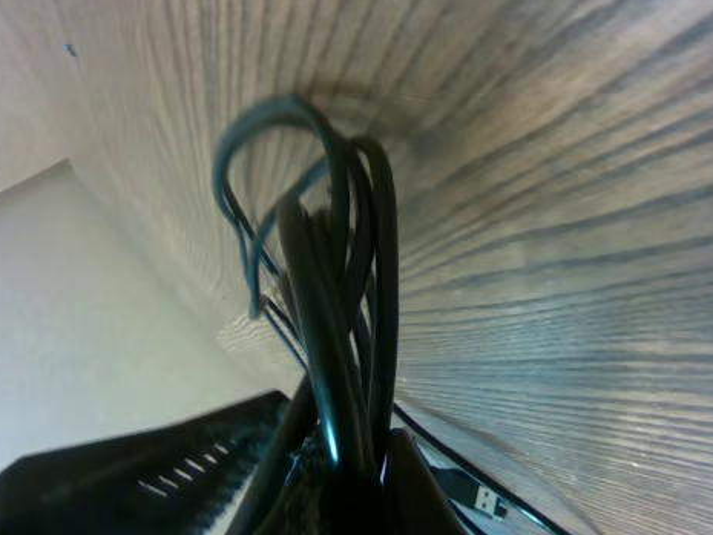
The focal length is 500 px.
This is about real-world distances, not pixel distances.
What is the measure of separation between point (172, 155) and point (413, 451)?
0.29 metres

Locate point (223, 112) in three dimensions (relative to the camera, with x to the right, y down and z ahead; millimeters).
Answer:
(-57, -66, 216)

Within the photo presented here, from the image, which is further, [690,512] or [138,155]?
[138,155]

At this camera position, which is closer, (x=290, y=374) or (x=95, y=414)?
(x=290, y=374)

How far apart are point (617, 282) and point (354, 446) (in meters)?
0.07

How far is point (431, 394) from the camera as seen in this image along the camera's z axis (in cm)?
24.5

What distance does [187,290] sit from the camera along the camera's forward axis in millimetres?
728

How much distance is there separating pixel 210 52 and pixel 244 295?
27.3 cm

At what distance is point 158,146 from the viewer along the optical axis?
1.095 feet

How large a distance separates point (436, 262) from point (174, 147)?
212 millimetres

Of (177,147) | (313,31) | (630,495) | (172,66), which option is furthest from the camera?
(177,147)

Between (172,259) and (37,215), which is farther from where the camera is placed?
(37,215)

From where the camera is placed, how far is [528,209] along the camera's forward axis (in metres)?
0.12

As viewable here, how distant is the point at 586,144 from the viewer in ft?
0.31

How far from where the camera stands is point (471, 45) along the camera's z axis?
0.327 feet

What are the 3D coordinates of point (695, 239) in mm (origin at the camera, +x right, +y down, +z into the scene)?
(63, -5, 89)

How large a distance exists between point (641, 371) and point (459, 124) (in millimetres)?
77

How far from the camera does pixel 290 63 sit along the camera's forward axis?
0.15 metres

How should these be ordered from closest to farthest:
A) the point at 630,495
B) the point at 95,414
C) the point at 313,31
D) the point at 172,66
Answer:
1. the point at 313,31
2. the point at 630,495
3. the point at 172,66
4. the point at 95,414

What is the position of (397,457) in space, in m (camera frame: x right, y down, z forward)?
(0.007, 0.030, 0.078)

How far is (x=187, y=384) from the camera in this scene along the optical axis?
88.0cm

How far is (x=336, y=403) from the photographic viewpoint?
0.08 meters

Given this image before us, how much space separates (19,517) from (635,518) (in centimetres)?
19.3
